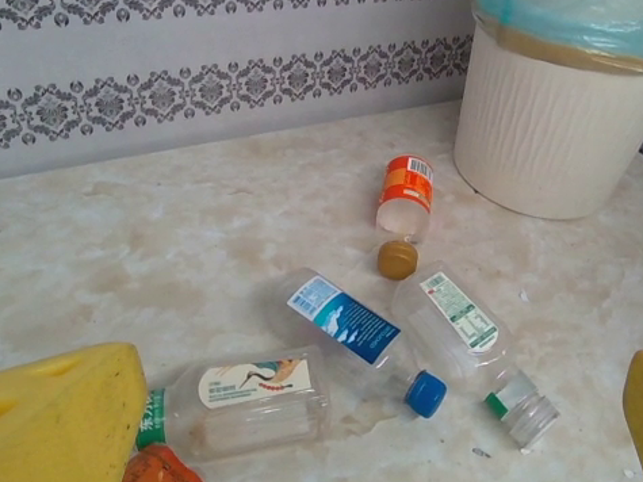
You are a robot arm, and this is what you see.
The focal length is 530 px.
Input: Suppose the frame gets spun around a half turn. Would the blue-labelled bottle @ (347, 326) then be to the right or left of the green-and-white label @ (460, 324)?
Output: Right
Input: For someone standing behind the camera and looking the same way, is the green-and-white label @ (460, 324) to their left or right?
Output: Right
